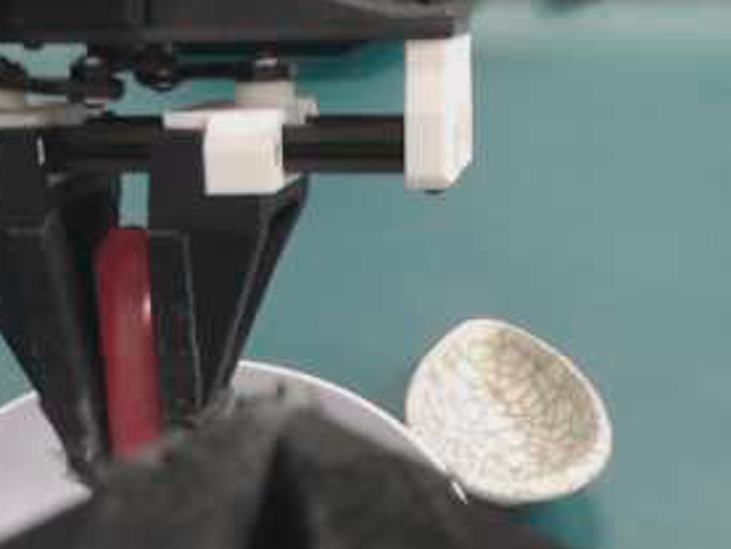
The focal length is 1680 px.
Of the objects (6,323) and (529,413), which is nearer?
(6,323)

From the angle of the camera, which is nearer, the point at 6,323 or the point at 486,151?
the point at 6,323

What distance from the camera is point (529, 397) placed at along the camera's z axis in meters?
0.555

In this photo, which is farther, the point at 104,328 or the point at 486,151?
the point at 486,151

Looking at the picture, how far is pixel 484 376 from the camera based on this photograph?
22.09 inches

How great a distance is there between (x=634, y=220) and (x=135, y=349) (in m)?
0.361

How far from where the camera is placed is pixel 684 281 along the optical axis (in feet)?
2.075

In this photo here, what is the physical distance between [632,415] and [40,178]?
0.303 meters

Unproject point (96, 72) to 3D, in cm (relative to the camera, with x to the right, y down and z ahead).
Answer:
(-5.4, -4.1, 33.9)

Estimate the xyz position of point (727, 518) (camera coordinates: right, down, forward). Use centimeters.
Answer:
(11.3, 7.7, 53.3)

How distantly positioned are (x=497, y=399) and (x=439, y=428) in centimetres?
2.5

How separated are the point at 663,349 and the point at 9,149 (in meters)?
0.336

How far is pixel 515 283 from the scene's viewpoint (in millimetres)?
628

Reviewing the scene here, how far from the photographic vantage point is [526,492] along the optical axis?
0.513 meters

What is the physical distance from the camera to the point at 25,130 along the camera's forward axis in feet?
1.040

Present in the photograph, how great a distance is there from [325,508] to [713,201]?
60.2 cm

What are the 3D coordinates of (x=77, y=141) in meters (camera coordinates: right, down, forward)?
(-0.056, -0.026, 0.328)

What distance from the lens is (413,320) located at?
60.9 centimetres

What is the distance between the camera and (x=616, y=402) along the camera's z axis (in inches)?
22.69

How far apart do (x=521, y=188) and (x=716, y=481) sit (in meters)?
0.174

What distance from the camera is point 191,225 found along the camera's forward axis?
31.9cm
